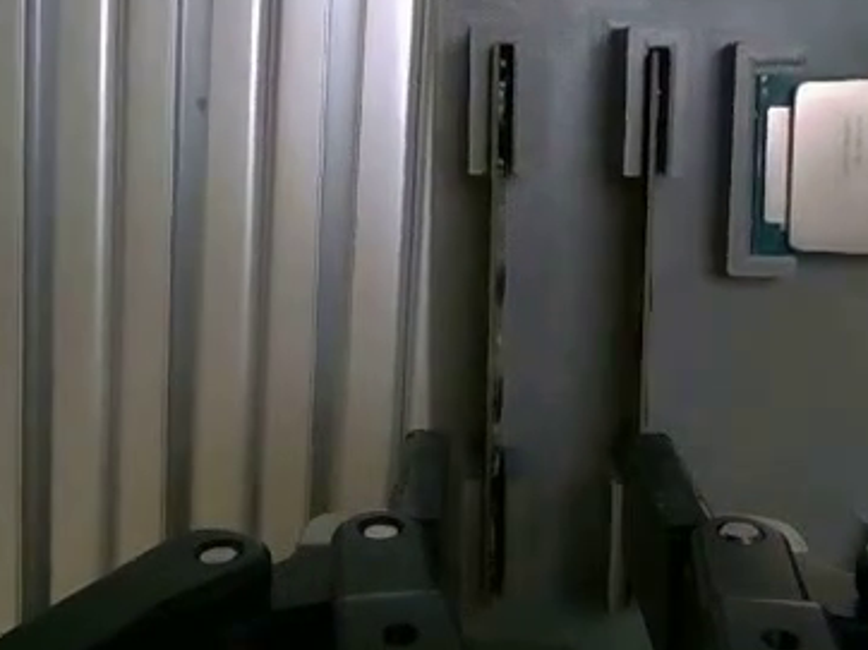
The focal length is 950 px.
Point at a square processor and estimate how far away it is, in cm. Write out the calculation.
Location: (864, 154)
Edge pixels: (866, 80), (866, 253)
Size in pixels = 253 - 80 = 173 px
True size ~ 4.2 cm
Depth = focal length * true size / size in pixels = 950 * 4.2 / 173 = 23.1 cm
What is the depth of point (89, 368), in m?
0.256
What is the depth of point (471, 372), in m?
0.250
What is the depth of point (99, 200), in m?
0.252
